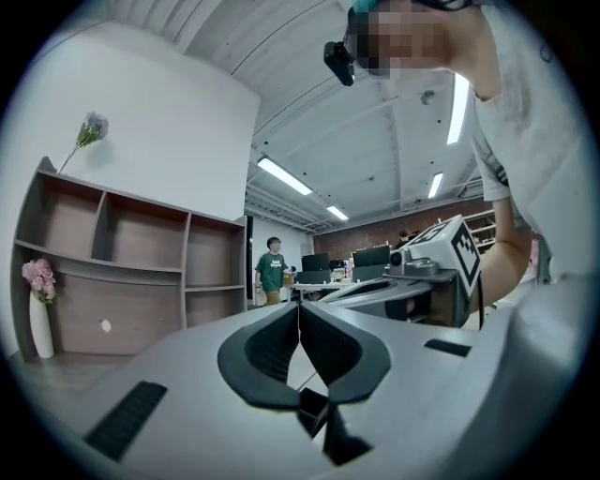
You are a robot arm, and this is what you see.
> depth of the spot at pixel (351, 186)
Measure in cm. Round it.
319 cm
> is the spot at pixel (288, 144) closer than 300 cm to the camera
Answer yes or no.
yes
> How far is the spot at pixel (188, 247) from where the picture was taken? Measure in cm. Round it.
52 cm
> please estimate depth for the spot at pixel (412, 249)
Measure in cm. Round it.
14 cm
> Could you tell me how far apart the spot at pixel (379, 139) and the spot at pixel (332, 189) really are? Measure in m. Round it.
1.63 m
